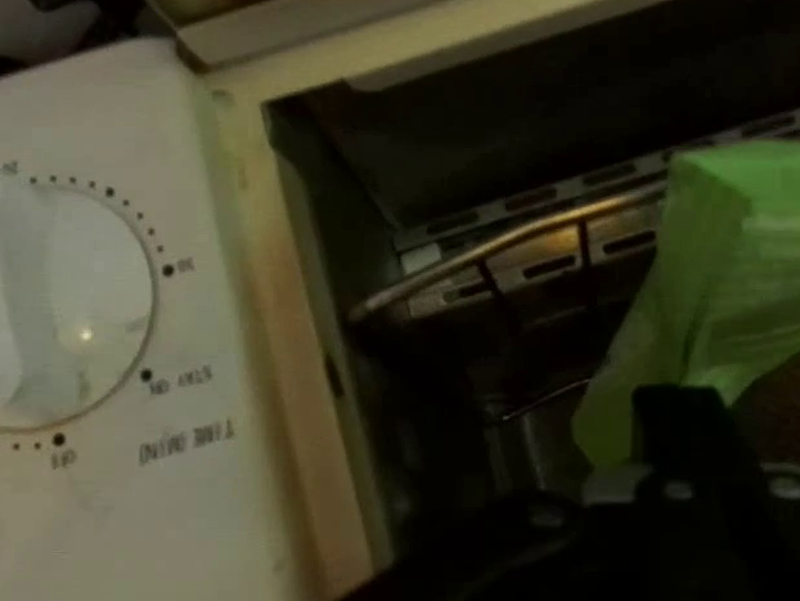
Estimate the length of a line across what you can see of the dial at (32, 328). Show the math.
Actual size ≈ 3.8 cm
Edge pixels: (27, 427), (40, 186)
Size in pixels = sqrt((40 - 27)^2 + (427 - 186)^2) = 241 px
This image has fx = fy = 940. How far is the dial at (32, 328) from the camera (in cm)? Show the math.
Depth = focal length * actual size / size in pixels = 940 * 3.8 / 241 = 14.8 cm
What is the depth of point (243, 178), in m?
0.158
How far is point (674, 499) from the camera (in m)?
0.124
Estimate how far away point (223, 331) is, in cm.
14.6
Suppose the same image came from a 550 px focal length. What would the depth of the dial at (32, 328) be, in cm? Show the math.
Depth = focal length * actual size / size in pixels = 550 * 3.8 / 241 = 8.7 cm
